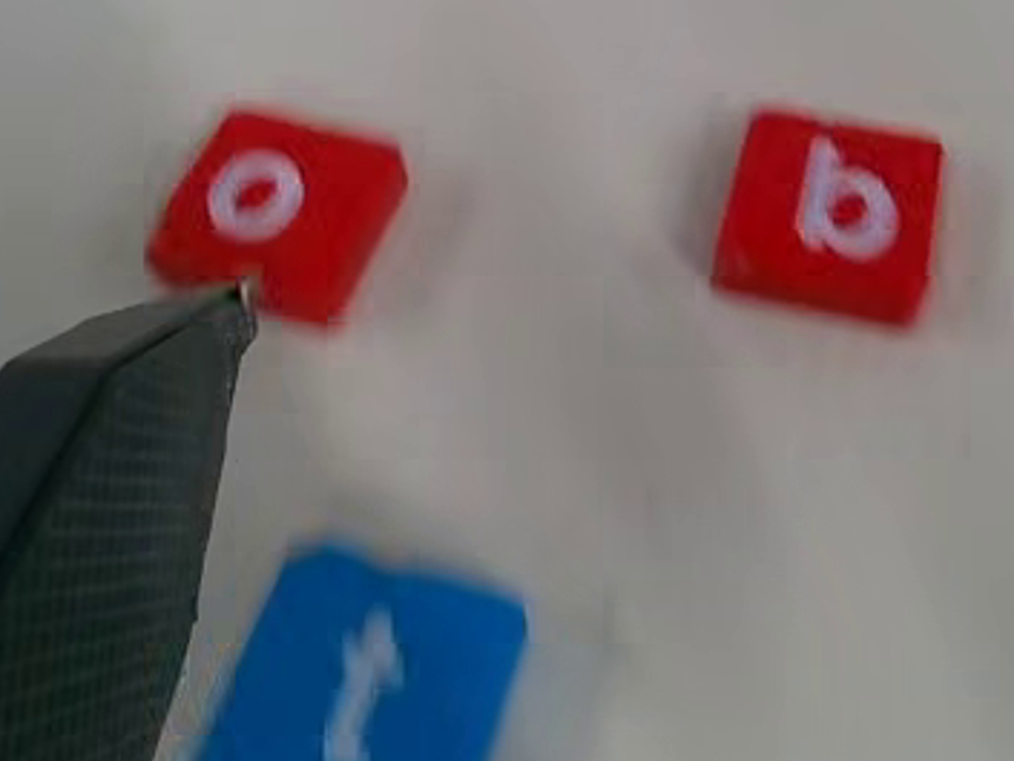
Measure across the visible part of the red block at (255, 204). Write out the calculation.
Physical size ~ 3.0 cm
Endpoints: (183, 183), (378, 241)
Apparent size = sqrt((378 - 183)**2 + (241 - 183)**2) = 203 px
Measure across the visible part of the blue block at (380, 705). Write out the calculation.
Physical size ~ 2.9 cm
Endpoints: (243, 659), (493, 743)
Apparent size = sqrt((493 - 243)**2 + (743 - 659)**2) = 264 px
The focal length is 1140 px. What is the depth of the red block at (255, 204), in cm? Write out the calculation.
Depth = focal length * physical size / apparent size = 1140 * 3.0 / 203 = 16.8 cm
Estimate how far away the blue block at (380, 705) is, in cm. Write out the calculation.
Depth = focal length * physical size / apparent size = 1140 * 2.9 / 264 = 12.5 cm
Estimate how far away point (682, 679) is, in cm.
13.3
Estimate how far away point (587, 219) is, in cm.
17.2
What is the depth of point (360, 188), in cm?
16.4
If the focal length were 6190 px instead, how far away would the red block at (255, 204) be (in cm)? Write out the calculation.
Depth = focal length * physical size / apparent size = 6190 * 3.0 / 203 = 91.5 cm
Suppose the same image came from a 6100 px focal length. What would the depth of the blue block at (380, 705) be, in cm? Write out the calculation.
Depth = focal length * physical size / apparent size = 6100 * 2.9 / 264 = 67.0 cm
